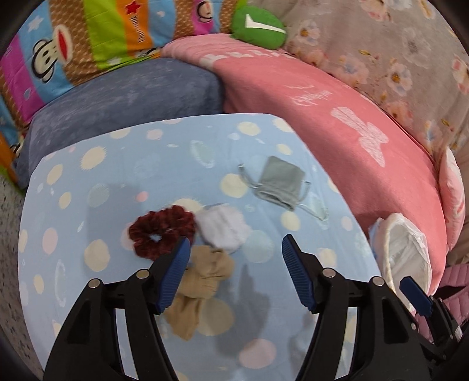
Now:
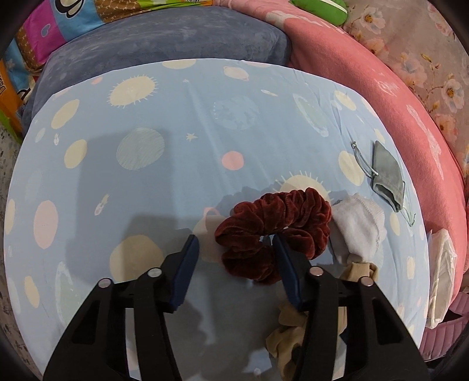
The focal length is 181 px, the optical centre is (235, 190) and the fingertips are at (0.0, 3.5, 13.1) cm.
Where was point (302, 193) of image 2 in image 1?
[170, 209]
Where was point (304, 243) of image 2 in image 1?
[172, 236]
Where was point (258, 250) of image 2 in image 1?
[147, 241]
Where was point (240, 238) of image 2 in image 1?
[136, 234]
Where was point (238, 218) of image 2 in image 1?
[135, 225]
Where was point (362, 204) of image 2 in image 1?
[218, 210]
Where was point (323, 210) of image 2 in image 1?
[183, 217]
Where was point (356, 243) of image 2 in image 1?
[208, 235]
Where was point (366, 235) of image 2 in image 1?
[219, 230]
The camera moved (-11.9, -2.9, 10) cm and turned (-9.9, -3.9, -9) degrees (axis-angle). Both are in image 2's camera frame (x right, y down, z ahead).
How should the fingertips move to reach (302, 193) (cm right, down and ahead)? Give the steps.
Same point in image 1: (170, 209)
Lens distortion: too large to triangulate
Depth ≈ 12.7 cm
Right of the camera ≈ 5.0 cm
Down from the camera ≈ 0.3 cm
Offset = (right, down, depth) − fingertips = (5.0, 0.3, 12.7) − (0.0, 3.5, 13.1) = (5.0, -3.2, -0.4) cm
Is that point where the fingertips would close? no
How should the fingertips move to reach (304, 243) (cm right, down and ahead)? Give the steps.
Same point in image 1: (172, 236)
Lens distortion: too large to triangulate
Depth ≈ 11.5 cm
Right of the camera ≈ 4.8 cm
Down from the camera ≈ 3.7 cm
Offset = (right, down, depth) − fingertips = (4.8, 3.7, 11.5) − (0.0, 3.5, 13.1) = (4.8, 0.2, -1.6) cm
Is that point where the fingertips would close? maybe
